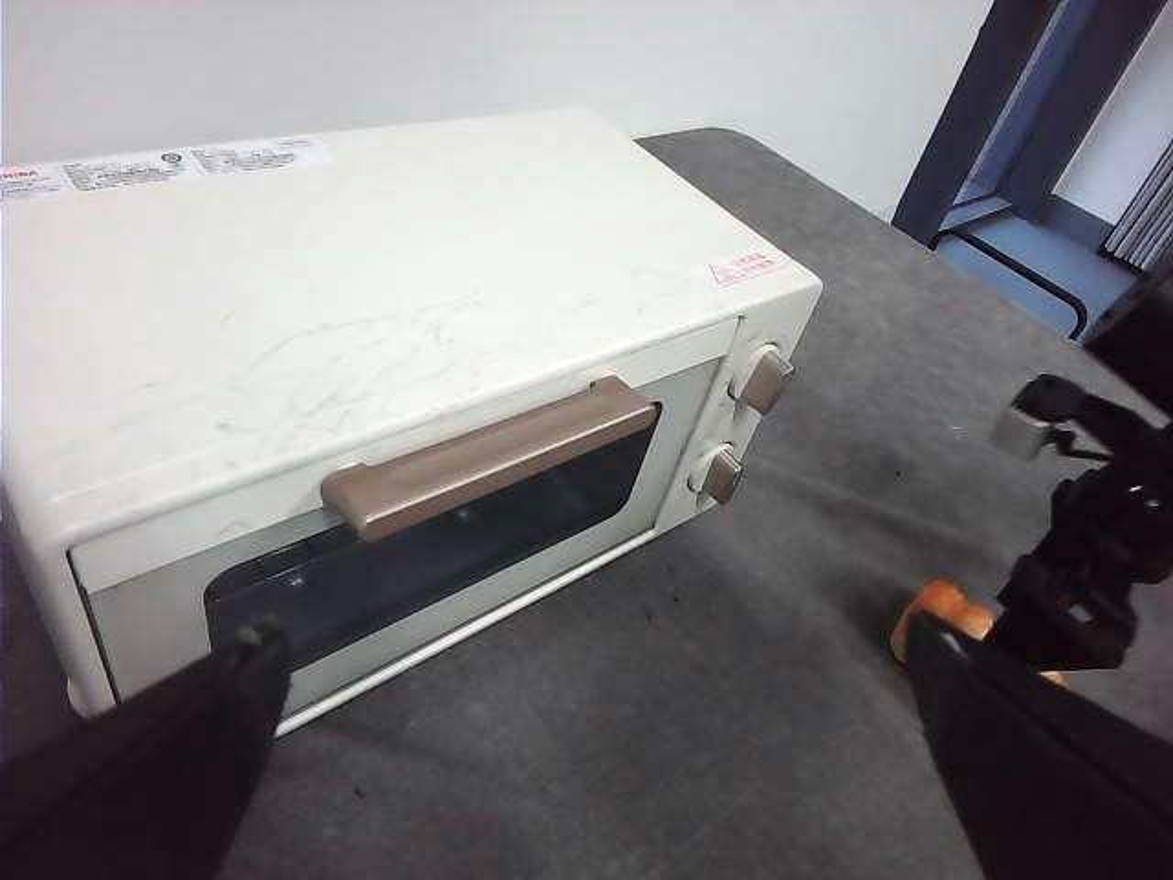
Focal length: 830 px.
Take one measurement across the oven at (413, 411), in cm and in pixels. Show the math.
Physical size ~ 27.8 cm
Edge pixels: (385, 129), (438, 651)
Size in pixels = sqrt((438 - 385)**2 + (651 - 129)**2) = 525 px
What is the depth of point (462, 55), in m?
0.787
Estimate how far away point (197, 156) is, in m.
0.392
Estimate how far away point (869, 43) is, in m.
1.244
